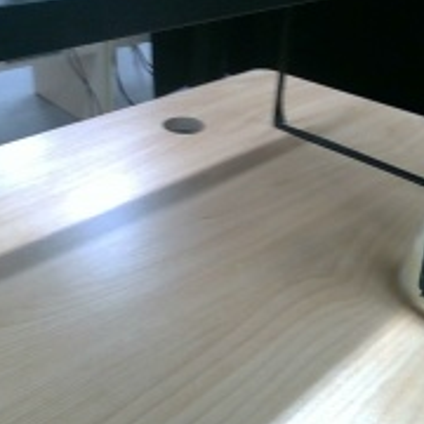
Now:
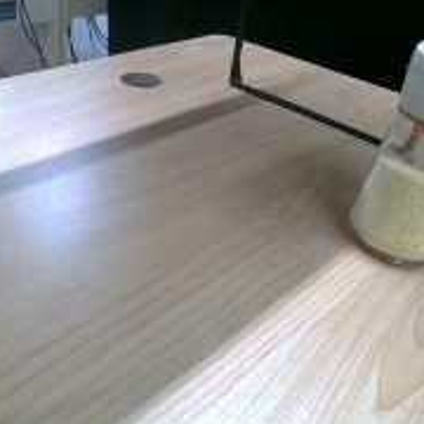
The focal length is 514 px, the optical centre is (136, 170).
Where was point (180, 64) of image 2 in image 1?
[222, 105]
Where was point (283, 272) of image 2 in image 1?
[332, 340]
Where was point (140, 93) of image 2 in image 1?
[183, 140]
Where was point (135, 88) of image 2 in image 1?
[178, 134]
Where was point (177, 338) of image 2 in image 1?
[222, 418]
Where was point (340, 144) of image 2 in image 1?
[390, 189]
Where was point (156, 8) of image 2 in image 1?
[199, 38]
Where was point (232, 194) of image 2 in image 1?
[277, 251]
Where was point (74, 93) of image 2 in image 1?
[117, 143]
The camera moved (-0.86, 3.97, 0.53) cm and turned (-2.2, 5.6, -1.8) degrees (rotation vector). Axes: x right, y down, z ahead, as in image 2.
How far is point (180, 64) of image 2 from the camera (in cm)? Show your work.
Match in image 1: (222, 105)
Lens distortion: small
Corrected for the turn = (222, 105) rotated by (2.2, -5.6, 1.8) degrees = (174, 88)
Disparity in y = 88 - 64 = 24 px
Pixels from centre = 88 - 170 = -82 px
Depth = (focal length · move down - pixels from centre · move ahead) / disparity = (514 · 3.97 - (-82) · 0.53) / 24 = (2040.58 - (-43.46)) / 24 = 2084.04 / 24 = 86.8 cm
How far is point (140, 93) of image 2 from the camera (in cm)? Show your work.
Match in image 1: (183, 140)
Lens distortion: small
Corrected for the turn = (183, 140) rotated by (2.2, -5.6, 1.8) degrees = (134, 121)
Disparity in y = 121 - 93 = 28 px
Pixels from centre = 121 - 170 = -49 px
Depth = (focal length · move down - pixels from centre · move ahead) / disparity = (514 · 3.97 - (-49) · 0.53) / 28 = (2040.58 - (-25.97)) / 28 = 2066.55 / 28 = 73.8 cm
